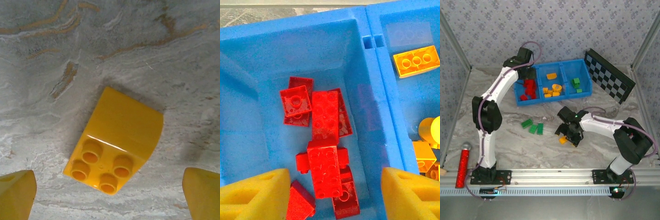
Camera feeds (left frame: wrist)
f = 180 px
[request] whats the distance gripper tips -> the orange-yellow sloped brick located at column 114, row 140
Measure in metres. A rough figure will do. Number only.
[reply] 0.03
